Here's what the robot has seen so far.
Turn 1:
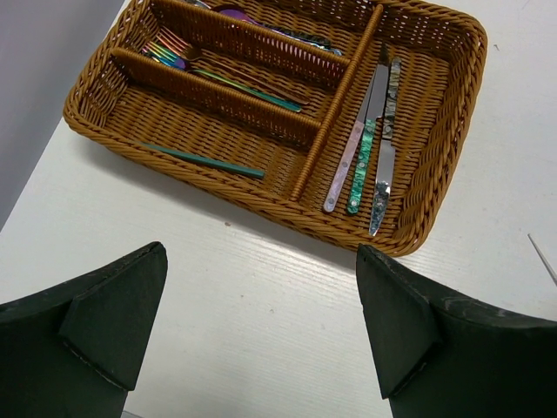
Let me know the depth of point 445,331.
71 millimetres

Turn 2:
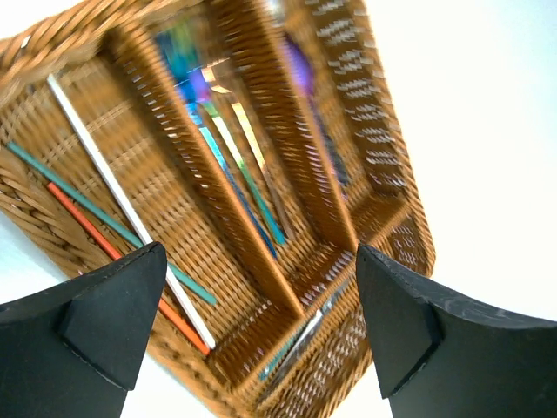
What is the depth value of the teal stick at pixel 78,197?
222 millimetres

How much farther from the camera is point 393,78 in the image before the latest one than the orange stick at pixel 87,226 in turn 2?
175 millimetres

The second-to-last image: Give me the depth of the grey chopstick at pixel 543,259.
354 millimetres

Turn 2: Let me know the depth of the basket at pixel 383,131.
338 millimetres

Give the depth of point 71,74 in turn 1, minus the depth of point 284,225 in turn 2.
127 millimetres

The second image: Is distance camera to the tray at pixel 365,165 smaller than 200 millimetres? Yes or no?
No

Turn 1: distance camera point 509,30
439 millimetres

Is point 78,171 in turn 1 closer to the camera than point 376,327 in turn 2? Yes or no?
No

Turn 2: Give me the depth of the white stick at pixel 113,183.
234 millimetres

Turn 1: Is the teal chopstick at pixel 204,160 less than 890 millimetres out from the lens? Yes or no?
Yes

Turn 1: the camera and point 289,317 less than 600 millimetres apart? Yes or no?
Yes

